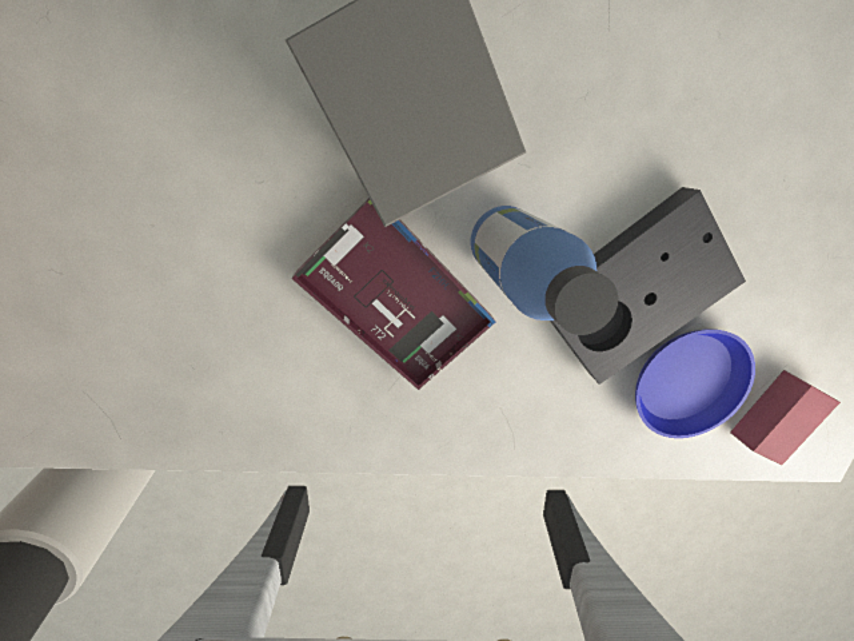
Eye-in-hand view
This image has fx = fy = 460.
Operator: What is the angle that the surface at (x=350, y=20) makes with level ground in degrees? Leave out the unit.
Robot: 0
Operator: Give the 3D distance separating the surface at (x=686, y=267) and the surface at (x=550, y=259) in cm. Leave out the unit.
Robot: 18
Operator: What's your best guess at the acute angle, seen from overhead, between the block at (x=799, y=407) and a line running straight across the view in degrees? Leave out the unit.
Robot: 61
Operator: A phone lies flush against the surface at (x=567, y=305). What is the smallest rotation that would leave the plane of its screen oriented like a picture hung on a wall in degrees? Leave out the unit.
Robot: 90
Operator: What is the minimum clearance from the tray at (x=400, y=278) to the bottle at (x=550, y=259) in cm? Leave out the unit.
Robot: 2
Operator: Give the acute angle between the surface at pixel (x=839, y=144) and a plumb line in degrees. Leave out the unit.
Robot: 90
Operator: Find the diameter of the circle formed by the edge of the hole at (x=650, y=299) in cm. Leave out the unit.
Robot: 1
